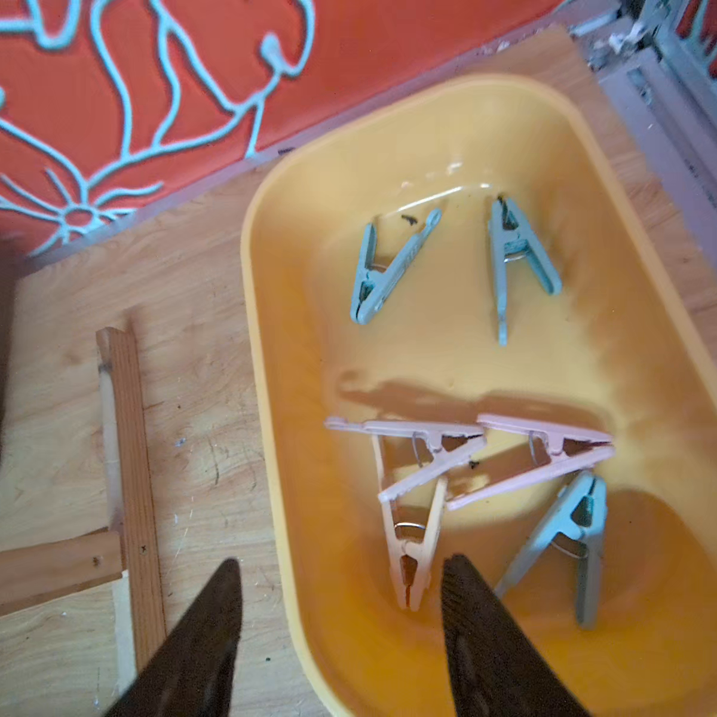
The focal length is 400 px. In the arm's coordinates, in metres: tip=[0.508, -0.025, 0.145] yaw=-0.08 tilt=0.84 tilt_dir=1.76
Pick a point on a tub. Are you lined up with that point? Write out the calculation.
Tub: pixel (655, 372)
Where the gripper would land if it went straight down: (415, 539)
Offset right in the image ≈ 0.102 m
Offset up in the image ≈ 0.061 m
Image right, in the arm's axes = (cos(yaw), sin(yaw)) = (cos(-0.08), sin(-0.08)) = (0.997, -0.080)
Image up, in the arm's axes = (-sin(yaw), cos(yaw)) = (0.080, 0.997)
Move = offset right * image right + offset up * image up = 0.102 * (0.997, -0.080) + 0.061 * (0.080, 0.997) = (0.107, 0.053) m
Target = tip + move = (0.508, -0.025) + (0.107, 0.053) = (0.615, 0.028) m
Length of the move = sqrt(0.107^2 + 0.053^2) = 0.119 m
Lined up (within 0.02 m)? 0.119 >= 0.02, so no
